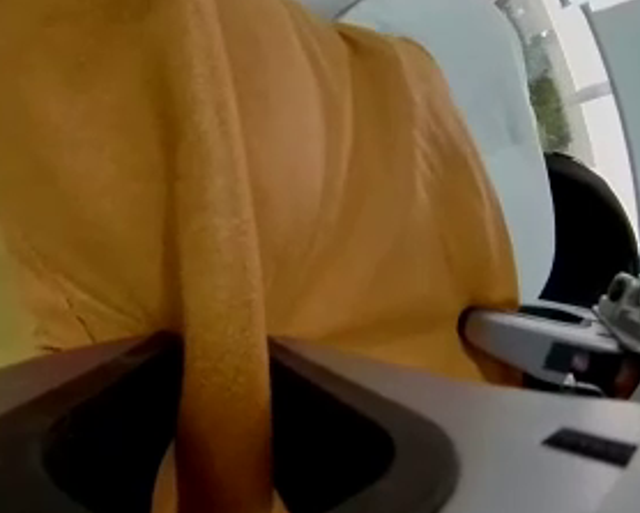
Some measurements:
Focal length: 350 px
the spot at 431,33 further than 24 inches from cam No.
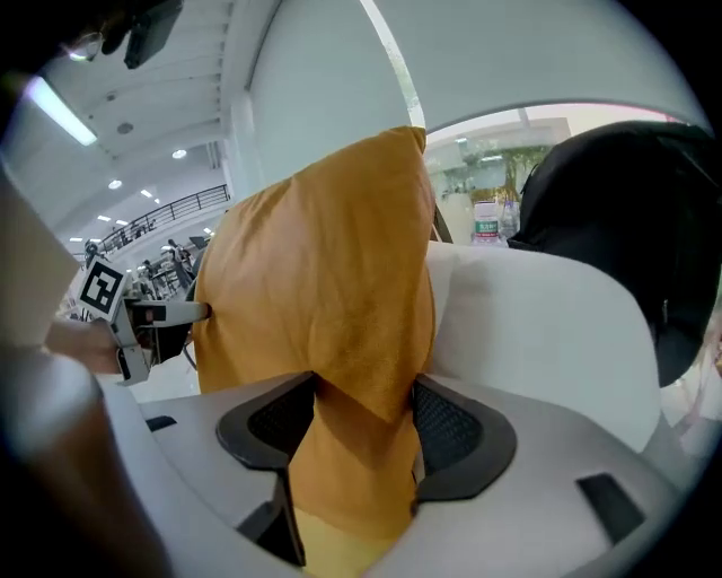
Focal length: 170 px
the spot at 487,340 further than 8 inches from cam No.
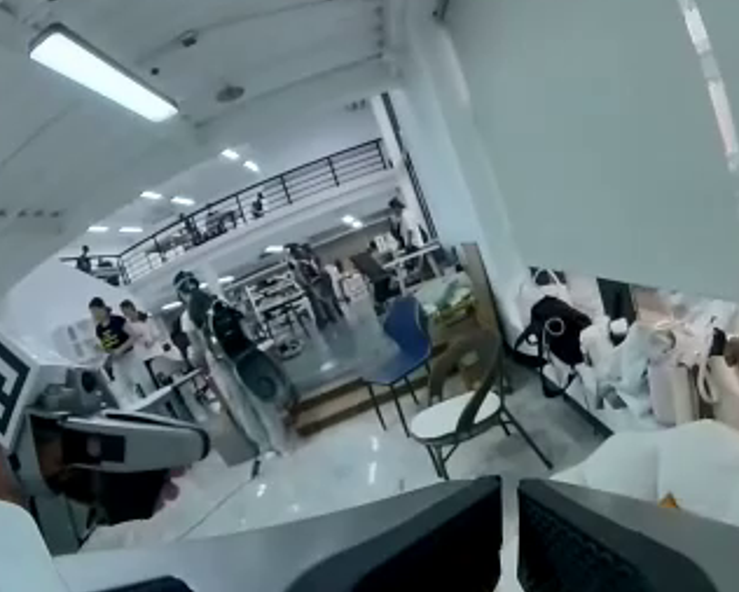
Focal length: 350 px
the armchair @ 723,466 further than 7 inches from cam Yes.
